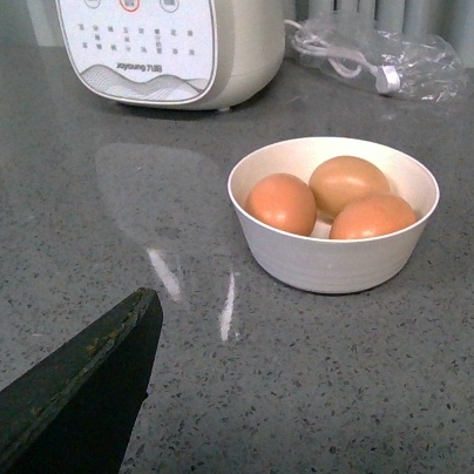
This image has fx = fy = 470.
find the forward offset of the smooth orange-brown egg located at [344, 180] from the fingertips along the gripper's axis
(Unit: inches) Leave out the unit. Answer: 6.8
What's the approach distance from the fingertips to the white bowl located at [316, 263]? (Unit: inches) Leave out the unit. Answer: 4.2
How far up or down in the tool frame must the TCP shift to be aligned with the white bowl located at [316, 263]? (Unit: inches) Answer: down: 2.8
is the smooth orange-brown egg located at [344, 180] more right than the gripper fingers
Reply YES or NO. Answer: YES
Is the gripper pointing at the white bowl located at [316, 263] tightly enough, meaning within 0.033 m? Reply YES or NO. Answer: NO
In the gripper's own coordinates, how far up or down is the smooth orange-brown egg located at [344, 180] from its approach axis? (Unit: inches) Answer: down: 2.4
